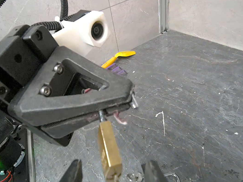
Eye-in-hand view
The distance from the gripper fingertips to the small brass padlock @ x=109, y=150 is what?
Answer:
Something like 1.7cm.
